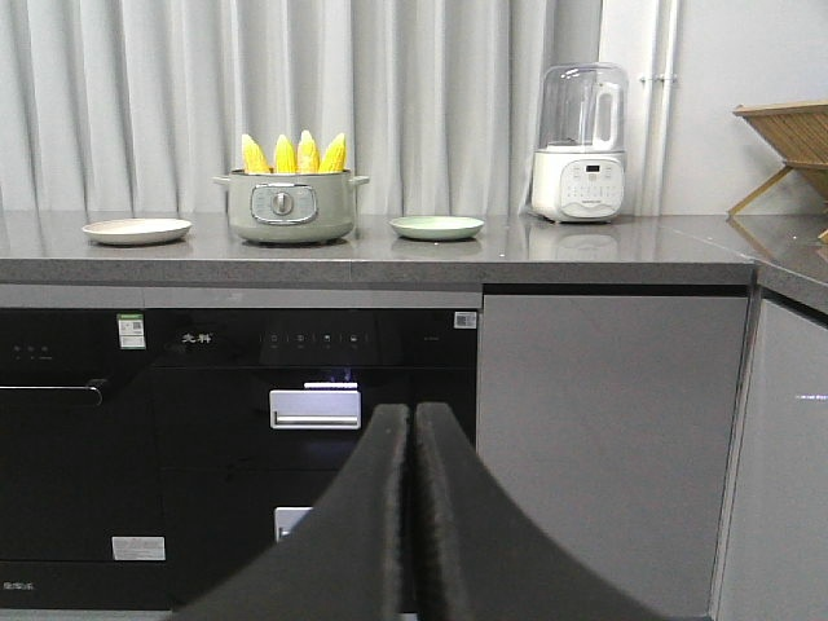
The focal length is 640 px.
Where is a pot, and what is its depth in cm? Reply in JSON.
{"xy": [290, 206], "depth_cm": 125.2}
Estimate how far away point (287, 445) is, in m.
1.213
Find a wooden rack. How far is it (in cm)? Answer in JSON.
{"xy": [788, 154], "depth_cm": 157.4}
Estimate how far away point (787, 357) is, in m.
1.014
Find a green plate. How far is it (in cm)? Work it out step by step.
Position in the image: (439, 228)
Edge pixels: (392, 228), (481, 228)
Span in pixels = 481 - 392 = 89 px
True span ≈ 19.3 cm
Distance = focal length · true span / span in pixels = 640 · 19.3 / 89 = 138.8 cm
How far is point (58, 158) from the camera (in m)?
1.701
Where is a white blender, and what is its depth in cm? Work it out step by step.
Position in the image: (580, 146)
Edge pixels: (578, 65), (578, 221)
Span in pixels = 221 - 65 = 156 px
True span ≈ 36.1 cm
Distance = focal length · true span / span in pixels = 640 · 36.1 / 156 = 148.1 cm
